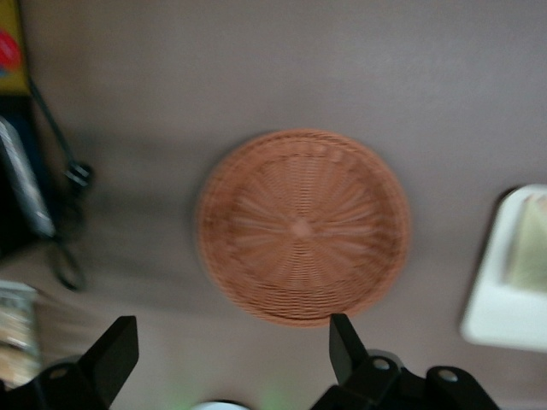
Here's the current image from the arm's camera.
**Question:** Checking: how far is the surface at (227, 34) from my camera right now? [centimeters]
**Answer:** 43.9 cm

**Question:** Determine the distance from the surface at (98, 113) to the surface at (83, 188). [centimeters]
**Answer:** 11.6 cm

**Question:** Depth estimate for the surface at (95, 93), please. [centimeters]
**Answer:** 47.6 cm

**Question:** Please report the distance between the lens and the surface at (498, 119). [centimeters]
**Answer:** 44.6 cm

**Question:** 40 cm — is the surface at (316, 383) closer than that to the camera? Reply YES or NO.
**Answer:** NO

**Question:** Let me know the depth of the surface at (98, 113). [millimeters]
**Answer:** 485 mm

